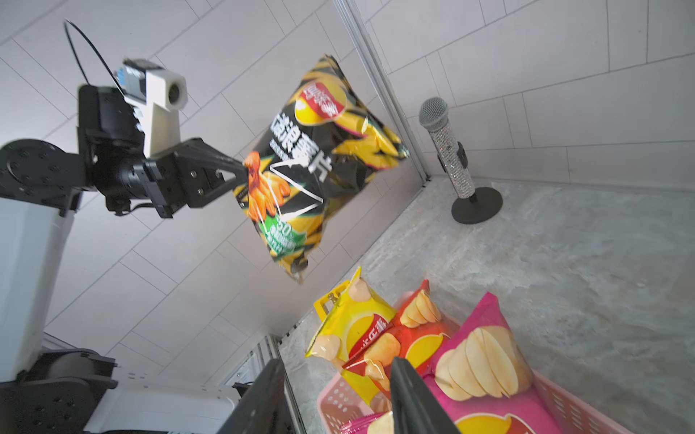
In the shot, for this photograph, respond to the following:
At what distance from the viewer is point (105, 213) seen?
1.760 ft

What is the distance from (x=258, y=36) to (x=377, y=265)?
0.619 meters

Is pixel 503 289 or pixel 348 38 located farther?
pixel 348 38

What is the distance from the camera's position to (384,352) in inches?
12.63

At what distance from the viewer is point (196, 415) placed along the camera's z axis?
1.261 ft

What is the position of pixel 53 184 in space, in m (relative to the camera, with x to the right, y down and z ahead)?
(-0.321, -0.047, 0.274)

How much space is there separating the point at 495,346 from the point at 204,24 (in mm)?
748

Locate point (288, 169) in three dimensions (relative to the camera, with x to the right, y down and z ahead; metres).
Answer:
(-0.053, -0.058, 0.260)

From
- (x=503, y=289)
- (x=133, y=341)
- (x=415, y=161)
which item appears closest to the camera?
(x=503, y=289)

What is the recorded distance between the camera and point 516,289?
0.434 metres

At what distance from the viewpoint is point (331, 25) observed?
63.2 cm

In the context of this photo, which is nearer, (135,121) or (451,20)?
(135,121)

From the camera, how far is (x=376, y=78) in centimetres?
69.9

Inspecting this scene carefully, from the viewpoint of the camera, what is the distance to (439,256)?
58.7cm

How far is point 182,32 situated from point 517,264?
2.690ft

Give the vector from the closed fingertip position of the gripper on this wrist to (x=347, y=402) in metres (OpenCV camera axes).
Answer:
(0.018, 0.248, 0.351)

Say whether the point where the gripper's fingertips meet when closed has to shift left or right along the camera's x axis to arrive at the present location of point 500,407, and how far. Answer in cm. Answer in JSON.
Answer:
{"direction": "right", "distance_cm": 14.0}

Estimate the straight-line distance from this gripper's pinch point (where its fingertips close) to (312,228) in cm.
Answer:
18.3

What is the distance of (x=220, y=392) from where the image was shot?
42.6 centimetres

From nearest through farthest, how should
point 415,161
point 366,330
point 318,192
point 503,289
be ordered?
point 318,192
point 366,330
point 503,289
point 415,161

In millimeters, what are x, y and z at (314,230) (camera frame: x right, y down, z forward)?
(-26, 3, 272)

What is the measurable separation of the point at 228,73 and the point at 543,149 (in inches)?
28.04

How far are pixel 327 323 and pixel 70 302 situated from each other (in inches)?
24.23

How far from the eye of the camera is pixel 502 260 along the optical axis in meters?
0.485

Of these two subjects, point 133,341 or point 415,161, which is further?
point 415,161

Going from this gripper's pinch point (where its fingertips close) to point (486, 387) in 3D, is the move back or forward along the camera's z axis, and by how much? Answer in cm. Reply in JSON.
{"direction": "forward", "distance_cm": 12.0}

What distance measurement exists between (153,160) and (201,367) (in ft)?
2.157
